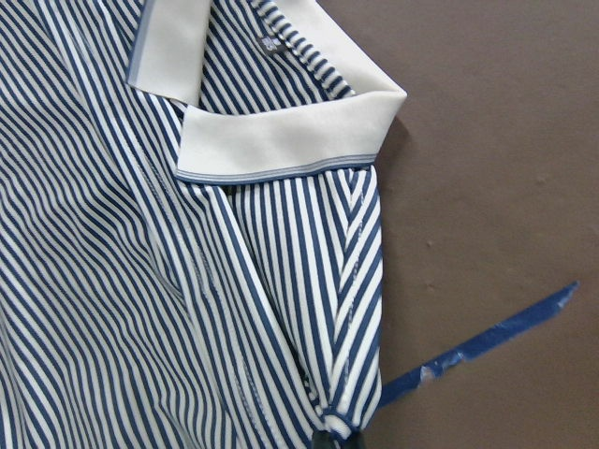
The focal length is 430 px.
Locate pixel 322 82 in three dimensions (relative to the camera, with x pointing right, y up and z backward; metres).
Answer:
(0.013, 0.082, -0.254)

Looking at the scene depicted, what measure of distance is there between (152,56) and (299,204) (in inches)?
5.05

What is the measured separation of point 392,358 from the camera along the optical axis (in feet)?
0.773

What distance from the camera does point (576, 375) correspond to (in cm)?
21.7

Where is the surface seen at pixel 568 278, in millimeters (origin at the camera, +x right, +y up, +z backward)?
(136, -28, -219)

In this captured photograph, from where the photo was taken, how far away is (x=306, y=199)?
0.243m

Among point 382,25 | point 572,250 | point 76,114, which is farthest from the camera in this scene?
point 76,114

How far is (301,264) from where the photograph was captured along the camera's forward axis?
232 mm

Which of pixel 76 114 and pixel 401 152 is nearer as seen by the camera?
pixel 401 152

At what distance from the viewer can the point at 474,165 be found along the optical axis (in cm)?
23.1

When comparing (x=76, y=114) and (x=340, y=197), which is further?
(x=76, y=114)

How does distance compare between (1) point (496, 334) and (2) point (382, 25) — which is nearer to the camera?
(1) point (496, 334)

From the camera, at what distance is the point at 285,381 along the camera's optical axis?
0.233 metres

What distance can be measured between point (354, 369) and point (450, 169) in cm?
11.6

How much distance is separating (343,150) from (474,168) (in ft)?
0.234

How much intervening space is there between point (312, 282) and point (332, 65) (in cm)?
12.6

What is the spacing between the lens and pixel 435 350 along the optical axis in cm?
23.1

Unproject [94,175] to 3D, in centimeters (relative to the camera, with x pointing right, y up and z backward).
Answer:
(-13.3, 3.1, -28.1)

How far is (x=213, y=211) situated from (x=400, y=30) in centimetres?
14.7

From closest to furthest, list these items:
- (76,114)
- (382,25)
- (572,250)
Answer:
(572,250)
(382,25)
(76,114)

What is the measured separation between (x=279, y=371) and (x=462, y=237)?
12.2cm

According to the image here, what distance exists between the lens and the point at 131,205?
10.86 inches

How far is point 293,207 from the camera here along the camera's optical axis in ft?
0.792
